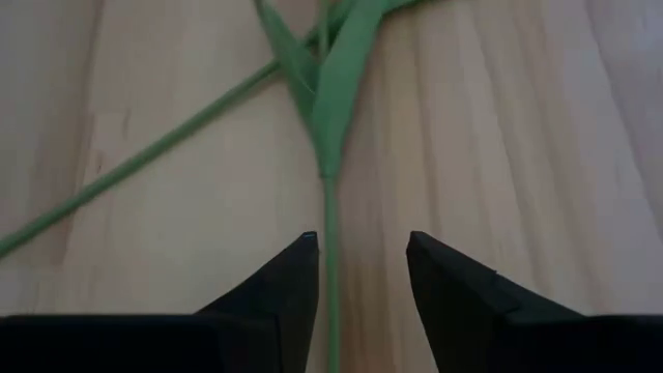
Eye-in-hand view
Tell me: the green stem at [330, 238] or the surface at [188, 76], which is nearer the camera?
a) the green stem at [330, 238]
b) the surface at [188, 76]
a
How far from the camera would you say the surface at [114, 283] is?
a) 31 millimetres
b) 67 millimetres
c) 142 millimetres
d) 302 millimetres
c
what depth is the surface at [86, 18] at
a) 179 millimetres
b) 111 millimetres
a
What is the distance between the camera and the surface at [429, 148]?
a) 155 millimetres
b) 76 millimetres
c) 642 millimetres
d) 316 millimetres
a
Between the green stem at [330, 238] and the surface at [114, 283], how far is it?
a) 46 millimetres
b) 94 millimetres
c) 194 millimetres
b
